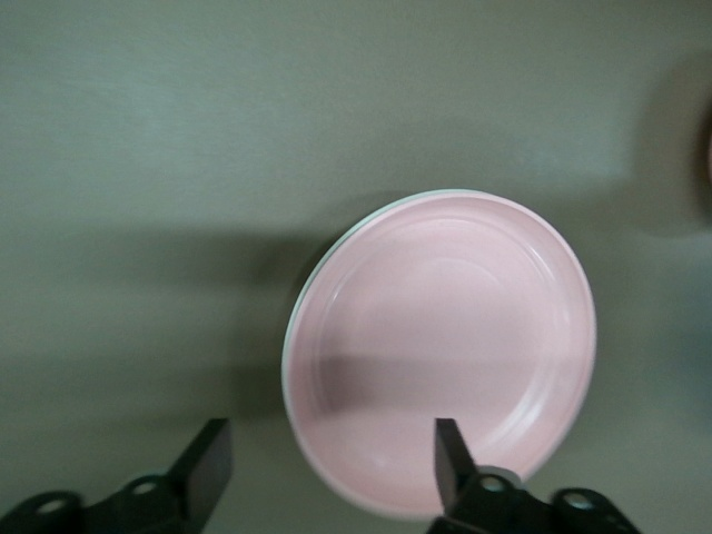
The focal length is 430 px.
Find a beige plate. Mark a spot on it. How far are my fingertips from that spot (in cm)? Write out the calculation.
Where the fingertips would meet: pixel (332, 434), depth: about 16.4 cm
Beige plate: pixel (293, 345), depth: about 23.9 cm
Ahead = object depth - fingertip depth = 23.9 - 16.4 = 7.5 cm
Right of the fingertips: about -2.6 cm
Down from the fingertips: about -2.2 cm
Distance = sqrt(ahead^2 + right^2 + down^2) = sqrt(7.5^2 + (-2.6)^2 + (-2.2)^2) = 8.2 cm
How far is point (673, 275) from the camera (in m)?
0.331
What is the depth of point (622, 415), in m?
0.343
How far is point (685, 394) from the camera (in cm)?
36.0
